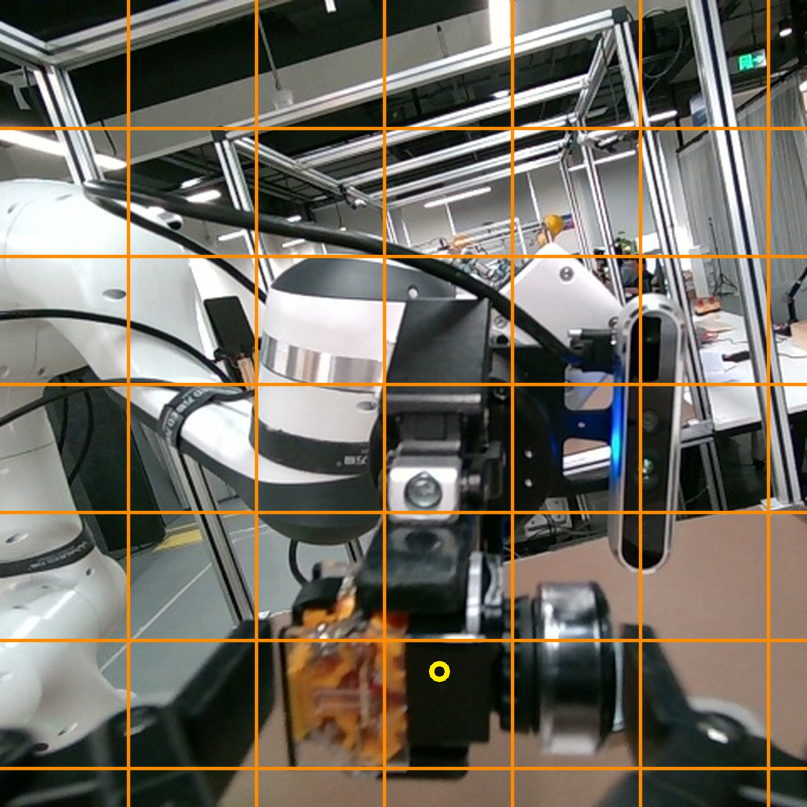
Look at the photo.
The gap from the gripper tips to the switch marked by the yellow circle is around 2.6cm.
